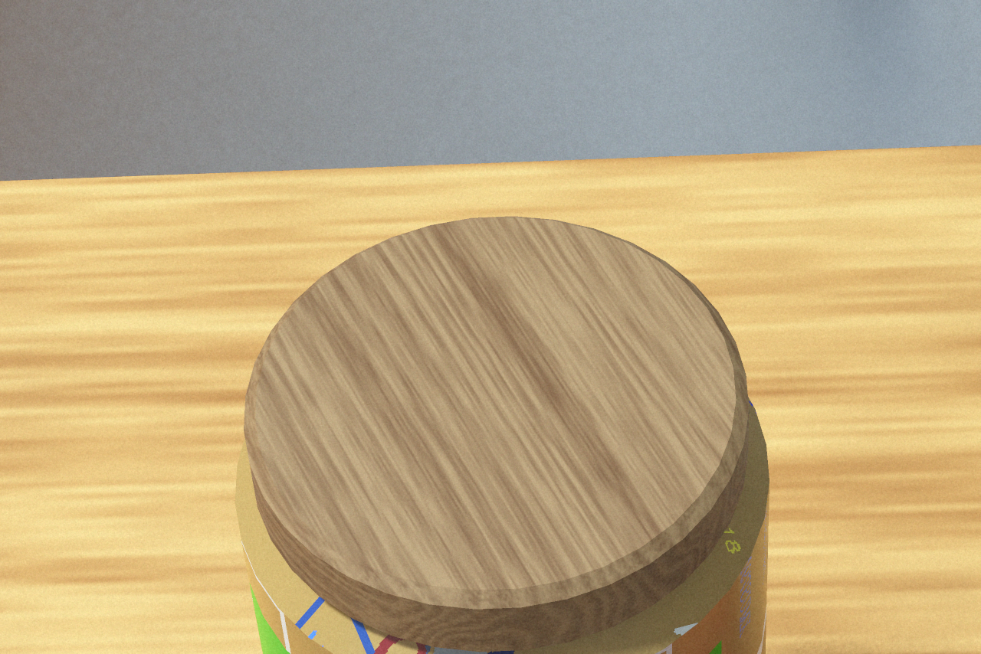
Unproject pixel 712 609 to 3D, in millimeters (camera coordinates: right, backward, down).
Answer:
(34, -485, 43)

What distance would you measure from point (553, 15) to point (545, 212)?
141.2 cm

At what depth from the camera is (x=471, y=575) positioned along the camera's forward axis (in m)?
0.467

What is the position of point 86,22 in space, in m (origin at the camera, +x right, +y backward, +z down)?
(-0.274, -2.139, -0.206)

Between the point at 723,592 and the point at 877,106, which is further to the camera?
the point at 877,106

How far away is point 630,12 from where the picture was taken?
2.117 meters

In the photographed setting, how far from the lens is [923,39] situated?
82.13 inches

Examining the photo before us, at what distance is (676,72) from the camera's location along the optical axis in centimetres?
207.8

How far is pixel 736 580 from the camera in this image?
48.9 cm

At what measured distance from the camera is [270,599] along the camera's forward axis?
0.491 metres

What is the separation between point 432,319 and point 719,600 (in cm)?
6.3

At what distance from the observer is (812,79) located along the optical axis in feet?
6.783

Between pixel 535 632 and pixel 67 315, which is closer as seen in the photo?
pixel 535 632

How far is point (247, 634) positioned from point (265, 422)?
16.7 centimetres

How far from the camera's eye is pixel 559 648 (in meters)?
0.476

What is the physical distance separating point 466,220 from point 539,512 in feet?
0.200

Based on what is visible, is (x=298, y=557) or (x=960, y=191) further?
(x=960, y=191)

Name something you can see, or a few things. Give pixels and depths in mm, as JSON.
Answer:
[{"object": "jar", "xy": [503, 455], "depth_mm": 481}]
